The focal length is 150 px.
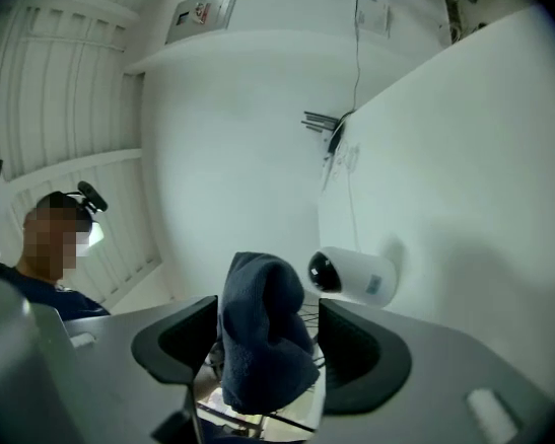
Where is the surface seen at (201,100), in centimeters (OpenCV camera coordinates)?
(-59.0, -97.3, 95.6)

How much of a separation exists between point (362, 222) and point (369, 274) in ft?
0.578

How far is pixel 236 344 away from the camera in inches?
3.26

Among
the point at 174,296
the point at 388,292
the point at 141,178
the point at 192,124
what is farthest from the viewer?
the point at 174,296

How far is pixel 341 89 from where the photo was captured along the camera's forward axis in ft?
2.436

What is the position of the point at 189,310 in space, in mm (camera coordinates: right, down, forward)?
(-51, 52, 74)

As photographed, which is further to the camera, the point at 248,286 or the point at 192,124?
the point at 192,124

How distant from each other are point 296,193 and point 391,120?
3.020ft

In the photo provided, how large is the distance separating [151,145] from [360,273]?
1971 mm

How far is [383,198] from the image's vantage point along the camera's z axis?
0.250 m

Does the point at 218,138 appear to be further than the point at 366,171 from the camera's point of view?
Yes

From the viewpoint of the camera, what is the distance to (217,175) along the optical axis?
1221 millimetres

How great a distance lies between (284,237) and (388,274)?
118.6 centimetres

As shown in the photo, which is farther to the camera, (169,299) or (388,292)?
(169,299)

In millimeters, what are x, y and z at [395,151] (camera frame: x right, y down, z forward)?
(210, -125, 225)

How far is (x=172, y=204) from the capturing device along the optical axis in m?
1.472

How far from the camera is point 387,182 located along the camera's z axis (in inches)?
9.62

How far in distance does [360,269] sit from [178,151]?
160.9 cm

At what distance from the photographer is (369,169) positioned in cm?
33.0

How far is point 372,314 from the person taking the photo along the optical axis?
71mm

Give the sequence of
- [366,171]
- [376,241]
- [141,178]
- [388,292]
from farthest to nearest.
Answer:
[141,178]
[366,171]
[376,241]
[388,292]

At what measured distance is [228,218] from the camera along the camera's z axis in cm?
138.3

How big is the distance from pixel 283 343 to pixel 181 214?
1.768 m
